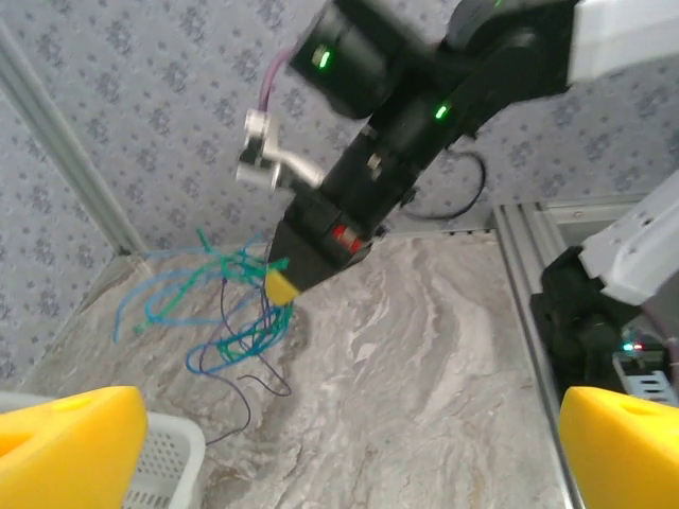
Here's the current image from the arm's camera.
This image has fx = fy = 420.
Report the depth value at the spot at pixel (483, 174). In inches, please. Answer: approx. 27.5 in
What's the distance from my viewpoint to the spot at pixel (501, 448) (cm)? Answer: approx. 43.7 cm
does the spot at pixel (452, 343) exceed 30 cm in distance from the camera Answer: yes
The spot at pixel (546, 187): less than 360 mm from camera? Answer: no
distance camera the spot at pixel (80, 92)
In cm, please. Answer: approx. 65.7 cm
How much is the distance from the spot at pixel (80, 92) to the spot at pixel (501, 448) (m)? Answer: approx. 0.781 m
